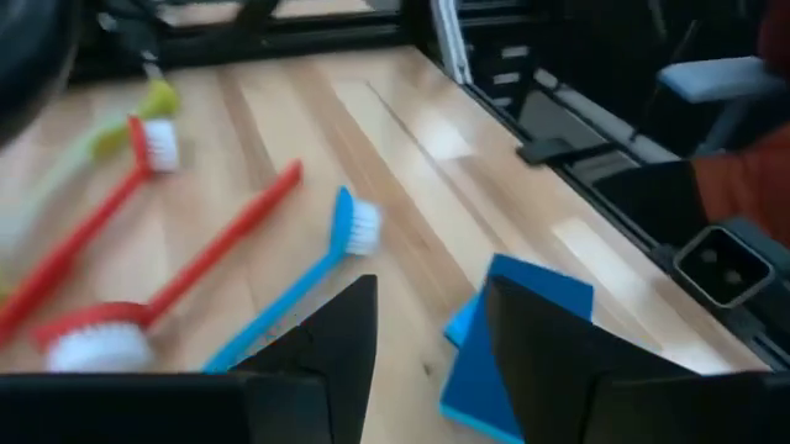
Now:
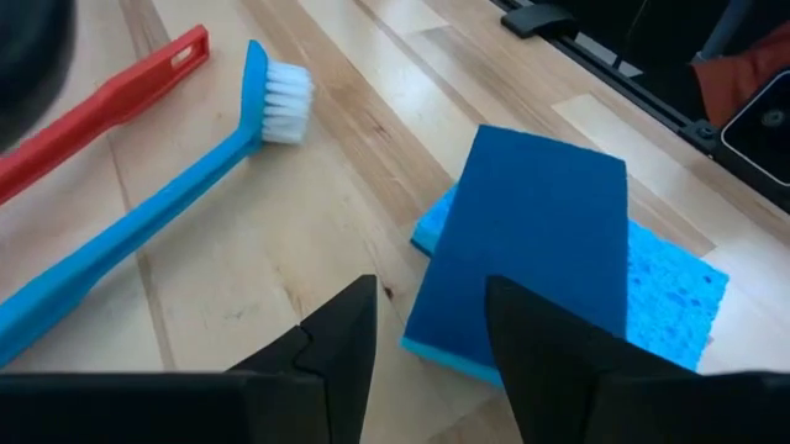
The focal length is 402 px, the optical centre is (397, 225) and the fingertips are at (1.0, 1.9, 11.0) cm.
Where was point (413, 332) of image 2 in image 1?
[448, 403]
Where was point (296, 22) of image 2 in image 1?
[360, 149]
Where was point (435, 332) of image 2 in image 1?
[464, 401]
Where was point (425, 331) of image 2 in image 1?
[455, 403]
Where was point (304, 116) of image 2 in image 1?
[374, 241]
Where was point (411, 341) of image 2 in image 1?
[445, 406]
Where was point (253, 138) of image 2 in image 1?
[340, 255]
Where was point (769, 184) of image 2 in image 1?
[710, 304]
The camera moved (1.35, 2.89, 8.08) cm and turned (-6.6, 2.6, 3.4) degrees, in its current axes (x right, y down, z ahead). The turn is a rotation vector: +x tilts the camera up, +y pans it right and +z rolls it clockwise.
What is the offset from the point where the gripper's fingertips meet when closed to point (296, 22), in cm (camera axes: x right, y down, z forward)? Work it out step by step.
Same point in image 1: (360, 149)
Lens distortion: small
With the camera's turn undone = (360, 149) rotated by (6.6, -2.6, -3.4) degrees = (334, 102)
Parallax in y = 102 − 22 = 80 px
Pixels from centre = 102 − 225 = -123 px
Depth = (focal length × move down − pixels from centre × move ahead) ÷ parallax = (402 × 2.89 − (-123) × 8.08) ÷ 80 = (1161.78 − (-993.84)) ÷ 80 = 2155.62 ÷ 80 = 26.9 cm
Right of the camera ≈ -6.8 cm
Down from the camera ≈ -13.8 cm
From the fingertips = (right, down, depth) − fingertips = (-6.8, -13.8, 26.9) − (1.0, 1.9, 11.0) = (-7.8, -15.7, 15.9) cm
Between the fingers? no
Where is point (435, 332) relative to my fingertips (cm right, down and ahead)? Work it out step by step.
Same point in image 1: (464, 401)
Lens distortion: small, but there's too little parallax to triangulate reliably
Depth by eye ≈ 11.2 cm
Right of the camera = (x − centre x) × depth ÷ focal length = (435 − 397) × 11.2 ÷ 402 = 1.1 cm
Down from the camera = (y − centre y) × depth ÷ focal length = (332 − 225) × 11.2 ÷ 402 = 3.0 cm
From the fingertips = (right, down, depth) − fingertips = (1.1, 3.0, 11.2) − (1.0, 1.9, 11.0) = (0.1, 1.1, 0.2) cm
Between the fingers? maybe
